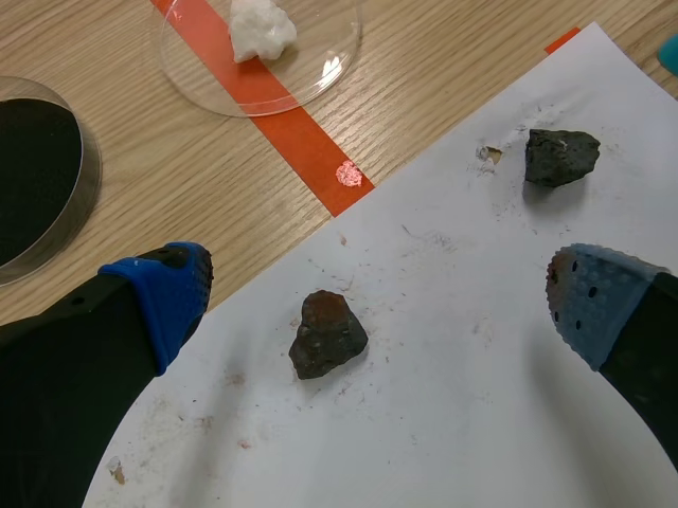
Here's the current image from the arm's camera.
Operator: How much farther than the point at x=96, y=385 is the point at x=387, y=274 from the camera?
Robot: About 7.6 centimetres further away.
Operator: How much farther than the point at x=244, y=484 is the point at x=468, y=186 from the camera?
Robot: About 2.5 centimetres further away.
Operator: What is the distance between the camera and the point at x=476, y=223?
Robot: About 15.4 centimetres from the camera.
